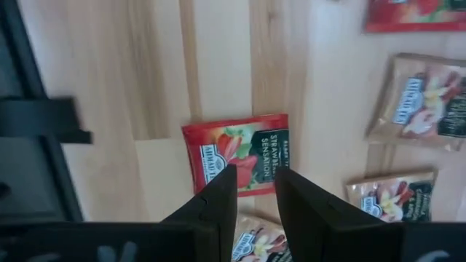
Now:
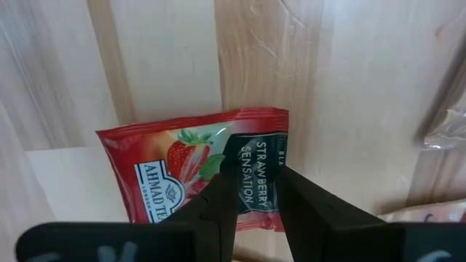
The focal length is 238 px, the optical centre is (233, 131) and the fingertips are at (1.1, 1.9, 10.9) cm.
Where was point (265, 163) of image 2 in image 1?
[276, 149]
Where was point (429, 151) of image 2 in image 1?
[374, 143]
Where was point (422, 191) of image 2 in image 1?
[373, 170]
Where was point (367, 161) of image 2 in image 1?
[337, 149]
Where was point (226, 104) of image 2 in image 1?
[254, 110]
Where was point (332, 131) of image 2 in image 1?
[315, 130]
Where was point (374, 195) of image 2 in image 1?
[342, 172]
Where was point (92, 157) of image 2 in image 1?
[173, 144]
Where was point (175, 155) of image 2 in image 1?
[222, 141]
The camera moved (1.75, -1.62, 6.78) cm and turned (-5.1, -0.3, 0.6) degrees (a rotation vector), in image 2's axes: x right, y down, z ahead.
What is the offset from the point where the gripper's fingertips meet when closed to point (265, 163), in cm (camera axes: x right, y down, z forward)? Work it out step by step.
Match in image 1: (276, 149)
Lens distortion: small
Corrected for the turn = (276, 149) rotated by (5.1, 0.3, -0.6) degrees = (277, 127)
Parallax in y = 127 − 163 = -36 px
Pixels from centre = 127 − 131 = -4 px
Depth = (focal length × move down − pixels from centre × move ahead) / parallax = (238 × (-1.62) − (-4) × 6.78) / (-36) = (-385.56 − (-27.12)) / (-36) = -358.44 / (-36) = 10.0 cm
Right of the camera = (x − centre x) × depth / focal length = (265 − 233) × 10.0 / 238 = 1.3 cm
Down from the camera = (y − centre y) × depth / focal length = (163 − 131) × 10.0 / 238 = 1.3 cm
Offset = (right, down, depth) − fingertips = (1.3, 1.3, 10.0) − (1.1, 1.9, 10.9) = (0.2, -0.6, -0.9) cm
Between the fingers? yes
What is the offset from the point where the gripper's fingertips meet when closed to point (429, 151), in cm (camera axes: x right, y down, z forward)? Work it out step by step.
Match in image 1: (374, 143)
Lens distortion: small
Corrected for the turn = (374, 143) rotated by (5.1, 0.3, -0.6) degrees = (376, 120)
Parallax in x = 376 − 429 = -53 px
Pixels from centre = 376 − 233 = 143 px
Depth = (focal length × move right − pixels from centre × move ahead) / parallax = (238 × 1.75 − 143 × 6.78) / (-53) = (416.5 − 969.54) / (-53) = -553.04 / (-53) = 10.4 cm
Right of the camera ≈ 8.7 cm
Down from the camera ≈ 0.9 cm
Offset = (right, down, depth) − fingertips = (8.7, 0.9, 10.4) − (1.1, 1.9, 10.9) = (7.6, -1.0, -0.5) cm
Between the fingers? no
